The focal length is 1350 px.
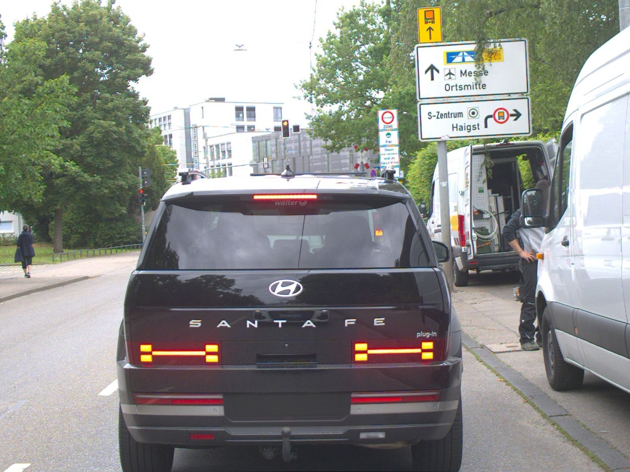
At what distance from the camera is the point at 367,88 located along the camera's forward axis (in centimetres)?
6405

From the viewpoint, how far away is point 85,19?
60657 mm

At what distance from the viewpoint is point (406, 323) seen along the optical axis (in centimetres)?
664

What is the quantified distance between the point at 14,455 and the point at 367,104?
5540cm

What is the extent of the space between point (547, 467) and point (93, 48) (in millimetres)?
54285

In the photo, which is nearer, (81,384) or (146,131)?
(81,384)

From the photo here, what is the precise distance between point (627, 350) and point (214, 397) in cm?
287

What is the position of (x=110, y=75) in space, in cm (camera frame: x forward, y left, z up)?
(5988, 905, 709)

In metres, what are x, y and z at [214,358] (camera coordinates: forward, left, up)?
(6.68, 0.50, -0.60)

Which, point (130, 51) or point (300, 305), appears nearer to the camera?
point (300, 305)

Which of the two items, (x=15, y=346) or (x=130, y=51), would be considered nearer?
(x=15, y=346)

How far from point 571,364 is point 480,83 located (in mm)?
14013

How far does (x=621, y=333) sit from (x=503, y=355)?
5729 mm

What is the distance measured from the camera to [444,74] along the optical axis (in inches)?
947

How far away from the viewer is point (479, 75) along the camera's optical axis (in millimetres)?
23904

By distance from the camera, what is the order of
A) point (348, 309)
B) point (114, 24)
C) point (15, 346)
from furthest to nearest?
point (114, 24)
point (15, 346)
point (348, 309)

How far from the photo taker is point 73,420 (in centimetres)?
1000

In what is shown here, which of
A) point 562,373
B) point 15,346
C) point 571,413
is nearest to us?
point 571,413

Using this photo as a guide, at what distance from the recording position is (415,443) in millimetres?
6697

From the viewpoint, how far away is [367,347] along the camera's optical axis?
666cm

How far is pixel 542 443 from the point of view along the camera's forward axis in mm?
8940

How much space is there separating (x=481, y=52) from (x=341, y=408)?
1791cm

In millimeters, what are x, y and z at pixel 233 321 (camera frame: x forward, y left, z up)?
(6651, 400, -417)
